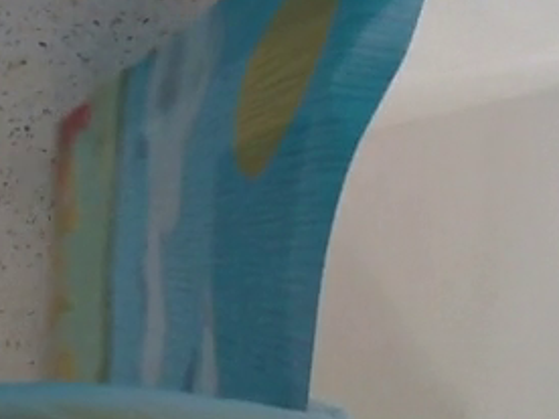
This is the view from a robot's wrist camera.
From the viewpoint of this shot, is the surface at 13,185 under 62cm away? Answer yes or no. yes
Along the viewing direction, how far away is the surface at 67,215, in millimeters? 365mm
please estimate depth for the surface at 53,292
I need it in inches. 14.5in
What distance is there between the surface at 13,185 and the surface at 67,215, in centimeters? 3.2cm
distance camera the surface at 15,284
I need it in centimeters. 36.5cm
